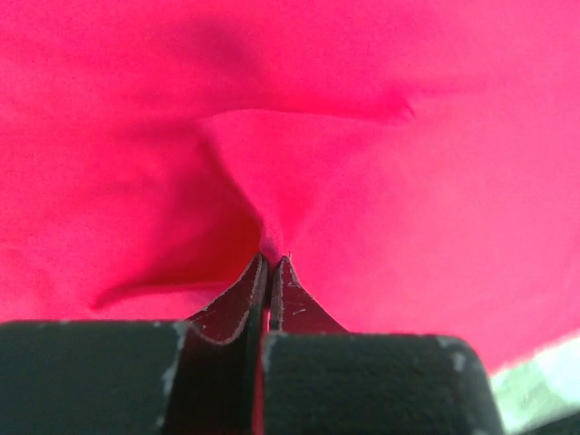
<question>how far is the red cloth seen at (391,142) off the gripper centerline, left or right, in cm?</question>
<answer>Right by 5.9 cm</answer>
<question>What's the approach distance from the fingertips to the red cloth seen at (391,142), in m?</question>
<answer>~0.070 m</answer>
